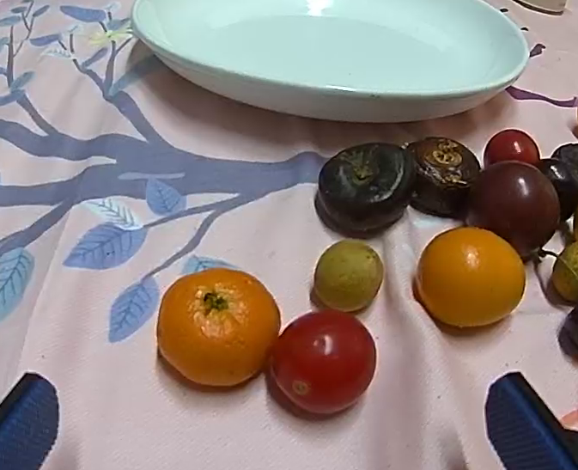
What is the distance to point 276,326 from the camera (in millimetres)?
162

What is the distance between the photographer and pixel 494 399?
11.2 centimetres

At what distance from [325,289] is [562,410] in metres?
0.096

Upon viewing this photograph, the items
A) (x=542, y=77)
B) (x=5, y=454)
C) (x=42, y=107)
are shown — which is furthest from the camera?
(x=542, y=77)

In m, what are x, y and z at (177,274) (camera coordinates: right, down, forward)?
(-0.042, 0.015, 0.196)

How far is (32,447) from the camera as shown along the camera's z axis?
0.313 feet

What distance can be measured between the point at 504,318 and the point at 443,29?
10.39 inches

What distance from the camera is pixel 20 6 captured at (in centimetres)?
39.7

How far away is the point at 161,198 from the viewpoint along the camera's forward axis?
226mm

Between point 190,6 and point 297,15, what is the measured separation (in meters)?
0.082

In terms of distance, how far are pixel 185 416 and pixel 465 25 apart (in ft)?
1.111

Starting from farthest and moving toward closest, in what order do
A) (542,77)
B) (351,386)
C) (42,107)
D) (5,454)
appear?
1. (542,77)
2. (42,107)
3. (351,386)
4. (5,454)

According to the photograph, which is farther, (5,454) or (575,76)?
(575,76)

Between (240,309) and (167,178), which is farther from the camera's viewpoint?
(167,178)

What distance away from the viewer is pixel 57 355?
0.165 meters

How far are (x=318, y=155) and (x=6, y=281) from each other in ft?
0.506

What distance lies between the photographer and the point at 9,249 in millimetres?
199

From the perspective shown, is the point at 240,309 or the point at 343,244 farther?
the point at 343,244

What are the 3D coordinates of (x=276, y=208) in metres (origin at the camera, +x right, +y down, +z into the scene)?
(-0.005, -0.011, 0.227)

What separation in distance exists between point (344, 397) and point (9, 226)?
16.0 centimetres

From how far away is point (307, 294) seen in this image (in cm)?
19.4

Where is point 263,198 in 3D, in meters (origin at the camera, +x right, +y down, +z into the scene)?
(-0.011, -0.016, 0.230)

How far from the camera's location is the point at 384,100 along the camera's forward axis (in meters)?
0.232
